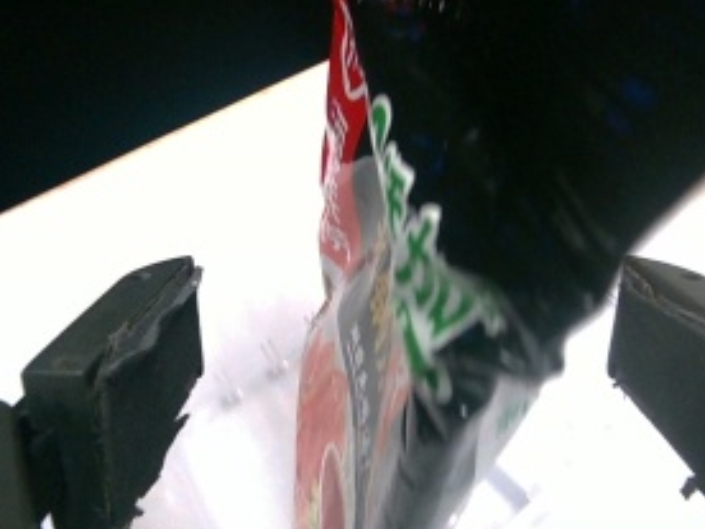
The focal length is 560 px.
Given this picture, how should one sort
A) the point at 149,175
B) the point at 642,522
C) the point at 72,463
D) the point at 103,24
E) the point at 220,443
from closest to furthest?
the point at 72,463
the point at 642,522
the point at 220,443
the point at 149,175
the point at 103,24

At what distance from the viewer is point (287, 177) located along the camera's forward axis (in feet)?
1.286

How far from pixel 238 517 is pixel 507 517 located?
4.26 inches

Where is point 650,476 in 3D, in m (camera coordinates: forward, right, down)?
(0.218, 0.118, 0.084)

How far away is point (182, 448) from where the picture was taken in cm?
25.5

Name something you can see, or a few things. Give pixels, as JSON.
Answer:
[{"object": "red-and-black snack bag", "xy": [432, 336]}]

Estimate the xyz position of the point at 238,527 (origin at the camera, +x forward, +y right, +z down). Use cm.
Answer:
(22.8, -4.6, 10.7)

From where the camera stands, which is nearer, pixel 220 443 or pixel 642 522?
pixel 642 522

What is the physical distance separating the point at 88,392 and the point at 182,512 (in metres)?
0.197

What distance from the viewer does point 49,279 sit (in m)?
0.345

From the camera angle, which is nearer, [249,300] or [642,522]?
[642,522]

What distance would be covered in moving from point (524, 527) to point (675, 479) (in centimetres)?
6.4

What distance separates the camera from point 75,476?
0.068 metres

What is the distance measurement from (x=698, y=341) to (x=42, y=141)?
92.1cm

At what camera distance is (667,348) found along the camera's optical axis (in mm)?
82

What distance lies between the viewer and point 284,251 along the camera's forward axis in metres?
0.332

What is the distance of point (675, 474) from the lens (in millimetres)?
218

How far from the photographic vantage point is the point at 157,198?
0.393 m
